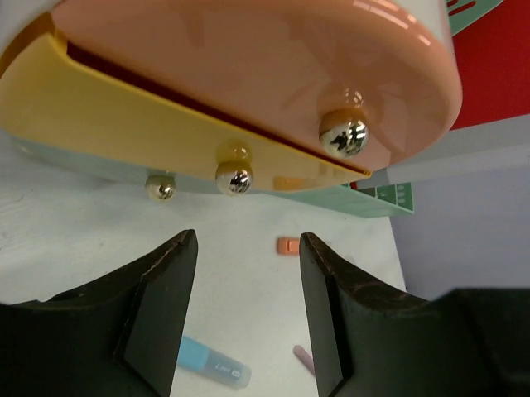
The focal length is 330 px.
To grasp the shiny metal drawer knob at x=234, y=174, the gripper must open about 0.022m.
